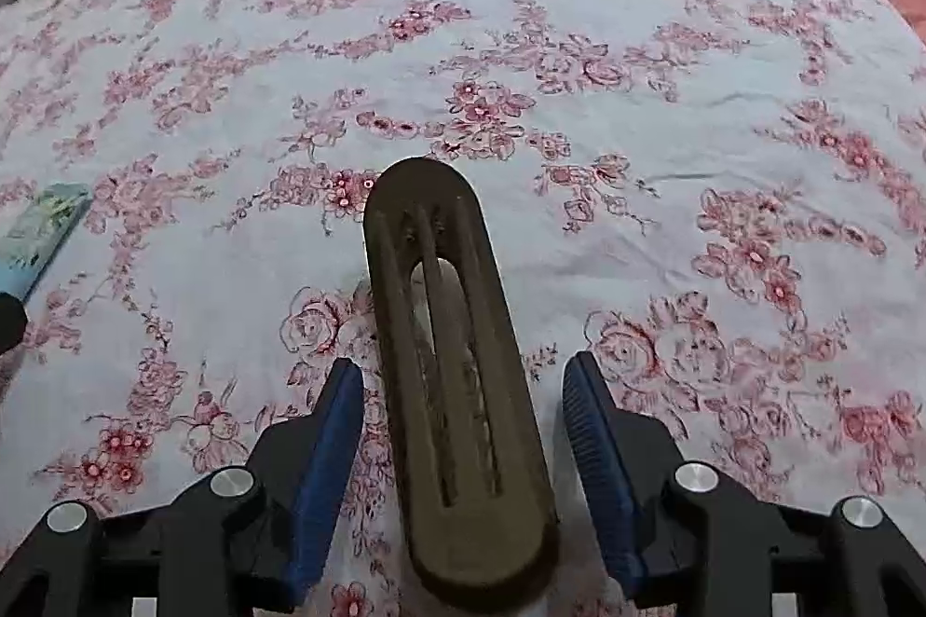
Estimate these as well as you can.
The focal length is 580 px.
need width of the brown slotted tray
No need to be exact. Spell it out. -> Three centimetres.
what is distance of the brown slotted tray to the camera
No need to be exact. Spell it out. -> Twelve centimetres.
